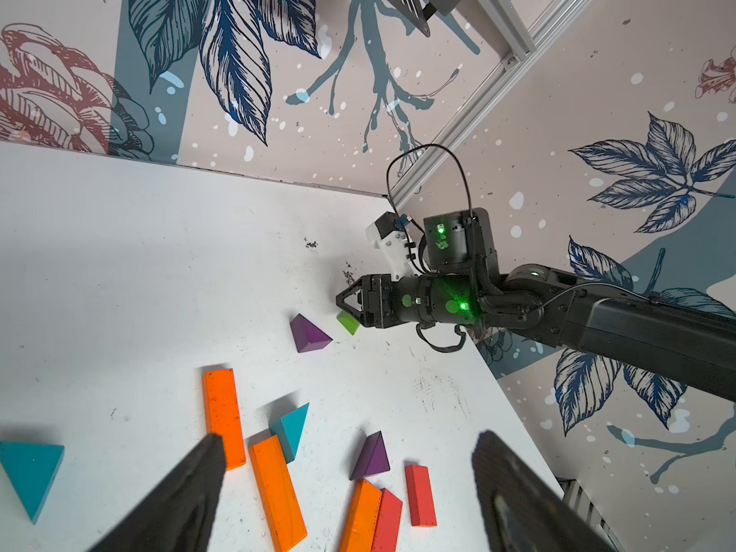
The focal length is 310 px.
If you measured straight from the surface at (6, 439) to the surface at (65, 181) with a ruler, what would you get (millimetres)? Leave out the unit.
260
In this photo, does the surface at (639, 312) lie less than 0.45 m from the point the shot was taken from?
Yes.
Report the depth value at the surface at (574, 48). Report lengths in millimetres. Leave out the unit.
609
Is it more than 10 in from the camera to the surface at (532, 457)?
Yes.
